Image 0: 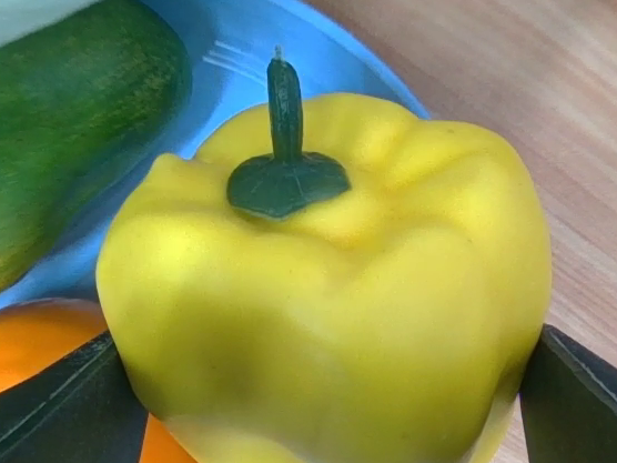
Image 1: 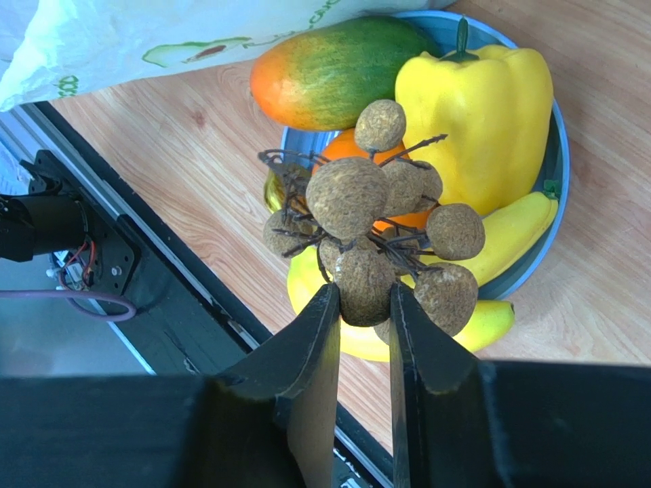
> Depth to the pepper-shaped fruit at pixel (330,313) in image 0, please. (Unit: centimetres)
10.1
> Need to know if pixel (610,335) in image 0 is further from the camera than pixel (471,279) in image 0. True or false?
true
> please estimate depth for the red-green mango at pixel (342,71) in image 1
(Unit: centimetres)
25.0
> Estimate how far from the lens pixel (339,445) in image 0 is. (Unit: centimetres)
10.8
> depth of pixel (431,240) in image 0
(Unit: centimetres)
10.7
